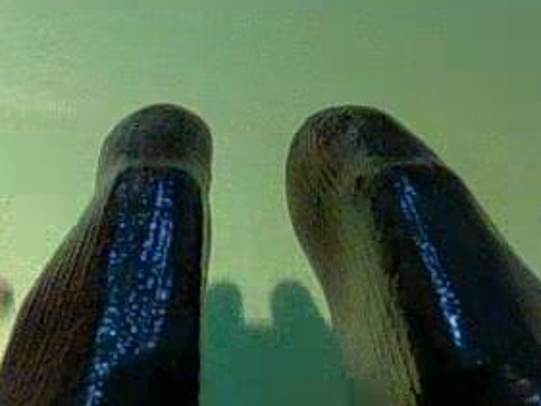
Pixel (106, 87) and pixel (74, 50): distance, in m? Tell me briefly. Between pixel (106, 87) and pixel (74, 50), the distance is 0.020 m.
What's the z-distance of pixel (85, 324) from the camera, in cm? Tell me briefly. Pixel (85, 324) sits 6.2 cm from the camera.
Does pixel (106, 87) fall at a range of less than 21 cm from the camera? No.
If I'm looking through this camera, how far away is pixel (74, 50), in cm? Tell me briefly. The camera is separated from pixel (74, 50) by 27.2 cm.
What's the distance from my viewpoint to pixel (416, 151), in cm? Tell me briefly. The range from the camera to pixel (416, 151) is 8.7 cm.
